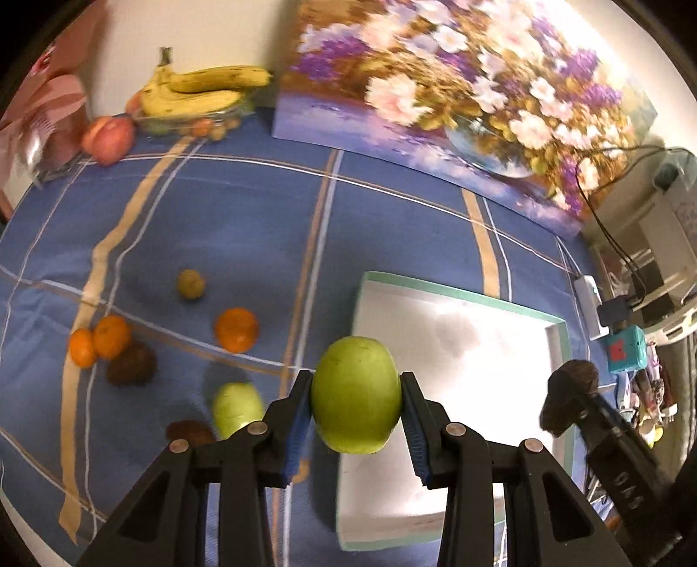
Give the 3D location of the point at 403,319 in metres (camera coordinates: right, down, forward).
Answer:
(0.048, 0.012, 0.250)

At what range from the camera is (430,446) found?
7.3 centimetres

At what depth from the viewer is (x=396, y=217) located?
0.296 meters

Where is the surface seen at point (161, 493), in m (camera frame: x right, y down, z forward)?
(-0.055, 0.054, 0.048)

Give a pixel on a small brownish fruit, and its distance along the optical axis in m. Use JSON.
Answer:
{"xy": [191, 283], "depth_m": 0.196}

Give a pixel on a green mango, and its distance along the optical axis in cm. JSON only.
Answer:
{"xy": [355, 393], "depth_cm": 9.7}

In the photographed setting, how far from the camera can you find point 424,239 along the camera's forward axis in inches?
11.53

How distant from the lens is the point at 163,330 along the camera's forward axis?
0.191m

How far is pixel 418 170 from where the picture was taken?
0.350 meters

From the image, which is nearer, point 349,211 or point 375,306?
point 375,306

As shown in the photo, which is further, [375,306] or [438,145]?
[438,145]

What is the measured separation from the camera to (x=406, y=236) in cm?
28.8

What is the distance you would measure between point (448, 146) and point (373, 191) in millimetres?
140

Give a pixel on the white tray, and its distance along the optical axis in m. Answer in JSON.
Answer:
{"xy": [458, 296], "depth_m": 0.255}

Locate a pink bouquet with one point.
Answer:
[39, 117]

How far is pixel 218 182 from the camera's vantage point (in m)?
0.260

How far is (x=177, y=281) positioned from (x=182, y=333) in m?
0.045

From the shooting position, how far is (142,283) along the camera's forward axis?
198 millimetres

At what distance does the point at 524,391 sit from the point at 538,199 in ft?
1.071

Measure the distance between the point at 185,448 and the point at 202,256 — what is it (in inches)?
8.10

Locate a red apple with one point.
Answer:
[109,137]

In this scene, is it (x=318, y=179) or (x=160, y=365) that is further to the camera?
(x=318, y=179)
